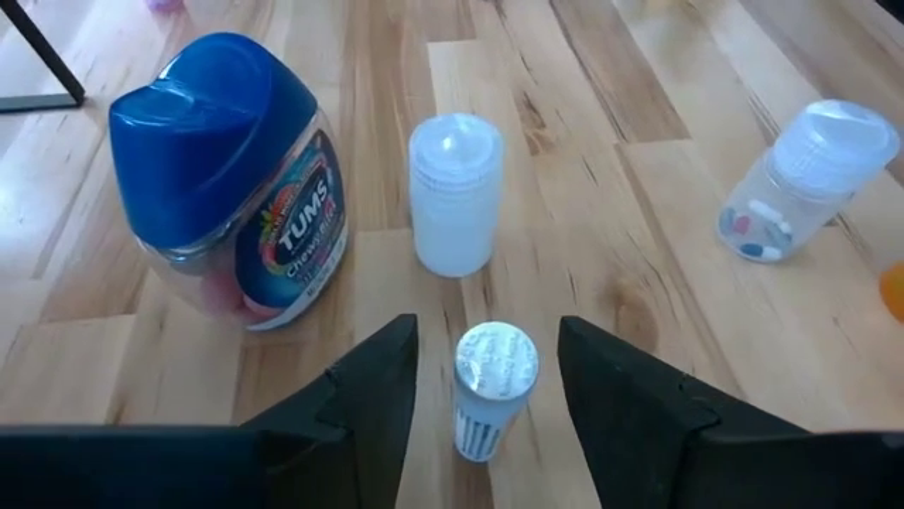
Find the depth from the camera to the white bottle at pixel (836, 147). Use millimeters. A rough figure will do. 156 millimeters
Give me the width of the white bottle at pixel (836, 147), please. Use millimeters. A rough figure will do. 35 millimeters
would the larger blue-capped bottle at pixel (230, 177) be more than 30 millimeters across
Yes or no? yes
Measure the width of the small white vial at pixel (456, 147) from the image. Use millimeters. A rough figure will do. 32 millimeters
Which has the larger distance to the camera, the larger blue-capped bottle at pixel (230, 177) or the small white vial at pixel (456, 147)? the small white vial
